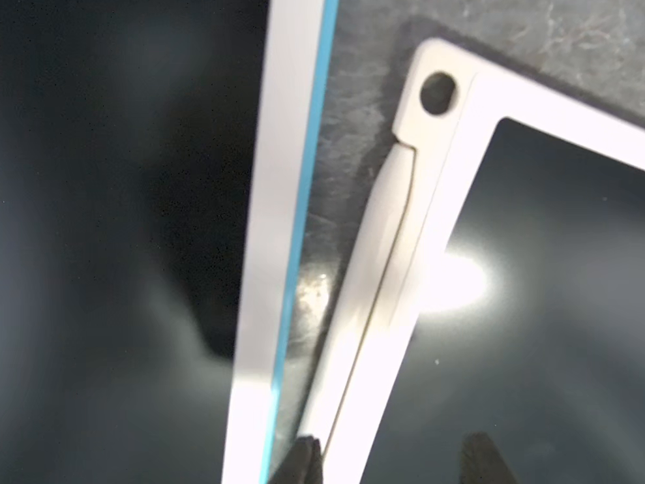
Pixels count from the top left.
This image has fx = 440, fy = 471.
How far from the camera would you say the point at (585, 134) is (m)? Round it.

It's roughly 0.09 metres from the lens.

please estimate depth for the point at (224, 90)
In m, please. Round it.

About 0.08 metres from the camera.

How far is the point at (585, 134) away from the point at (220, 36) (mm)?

82 millimetres or so.

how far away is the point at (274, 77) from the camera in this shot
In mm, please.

The depth is 83 millimetres.

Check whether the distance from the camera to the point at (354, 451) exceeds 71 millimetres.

yep

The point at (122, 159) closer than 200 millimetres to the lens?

yep

